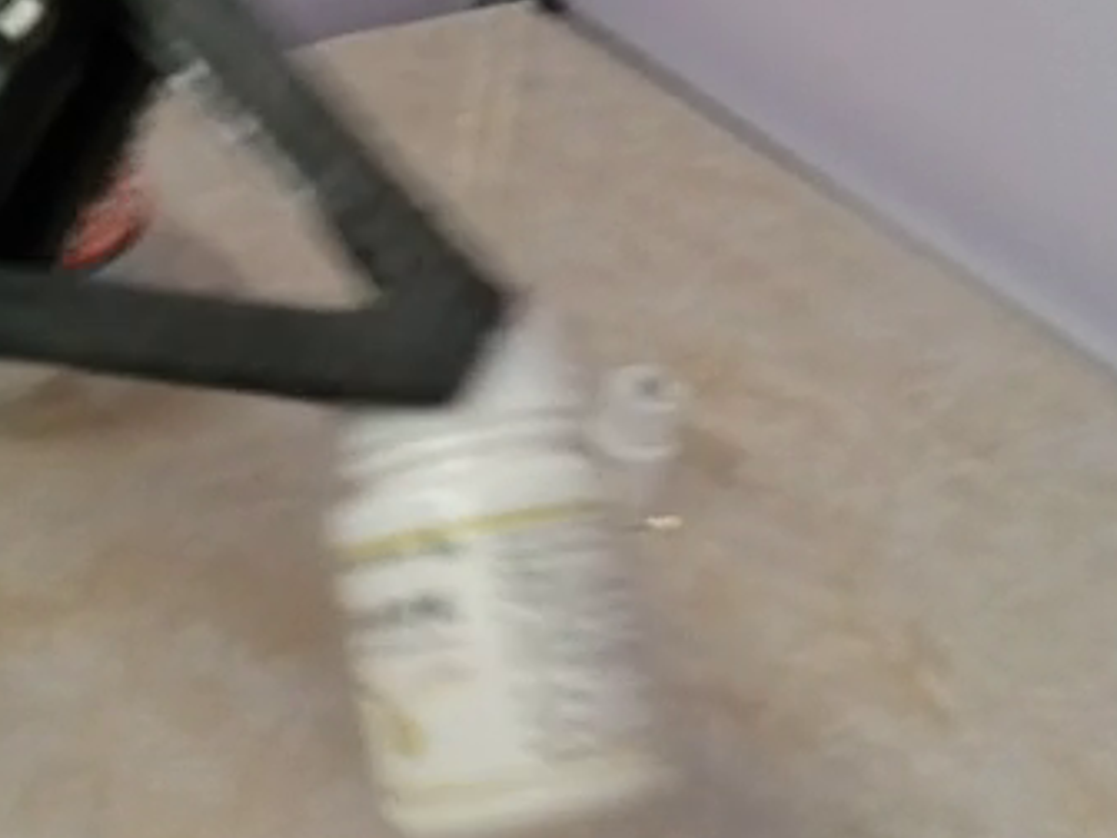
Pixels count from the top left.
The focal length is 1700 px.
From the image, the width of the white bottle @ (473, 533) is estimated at 3.3 centimeters.
